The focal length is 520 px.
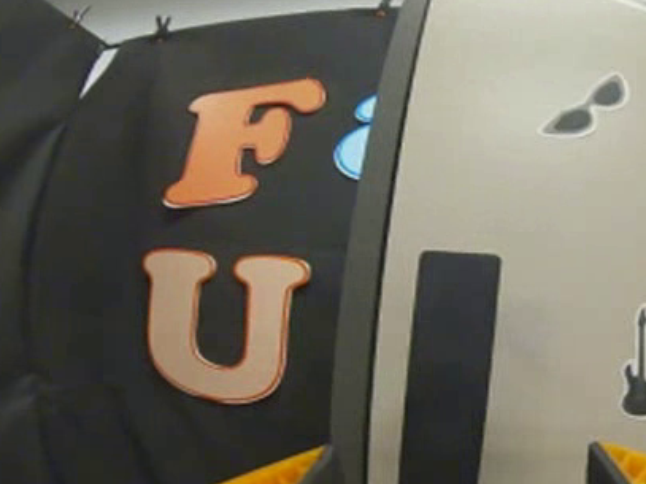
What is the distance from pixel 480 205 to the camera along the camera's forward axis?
0.755 ft

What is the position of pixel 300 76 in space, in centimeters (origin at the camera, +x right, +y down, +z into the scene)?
(-5.8, -36.5, 95.0)

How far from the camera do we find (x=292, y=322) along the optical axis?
0.79m

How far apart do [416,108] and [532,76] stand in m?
0.07

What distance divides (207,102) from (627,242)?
91.6 centimetres

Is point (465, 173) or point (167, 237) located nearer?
point (465, 173)

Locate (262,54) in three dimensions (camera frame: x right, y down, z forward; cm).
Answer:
(-14.7, -44.1, 100.0)

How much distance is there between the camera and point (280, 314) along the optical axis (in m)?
0.80

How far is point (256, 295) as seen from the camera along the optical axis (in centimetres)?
81.9

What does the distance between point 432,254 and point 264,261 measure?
620 mm

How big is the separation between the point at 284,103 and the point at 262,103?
4.5 cm

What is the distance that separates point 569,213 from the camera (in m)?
0.21

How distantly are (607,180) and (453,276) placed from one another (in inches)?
3.67

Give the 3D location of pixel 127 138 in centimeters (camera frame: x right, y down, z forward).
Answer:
(-41.8, -23.8, 98.3)

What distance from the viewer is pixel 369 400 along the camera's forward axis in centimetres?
22.0

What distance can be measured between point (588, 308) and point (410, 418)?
0.10 metres

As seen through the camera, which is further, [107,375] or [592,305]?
[107,375]

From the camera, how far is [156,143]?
0.96 metres

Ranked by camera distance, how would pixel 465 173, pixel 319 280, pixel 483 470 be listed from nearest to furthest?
1. pixel 483 470
2. pixel 465 173
3. pixel 319 280

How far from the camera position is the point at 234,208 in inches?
34.48

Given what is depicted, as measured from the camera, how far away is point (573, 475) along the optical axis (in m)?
0.17

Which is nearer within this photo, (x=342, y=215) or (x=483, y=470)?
(x=483, y=470)

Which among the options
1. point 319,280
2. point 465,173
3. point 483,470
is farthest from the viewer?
point 319,280
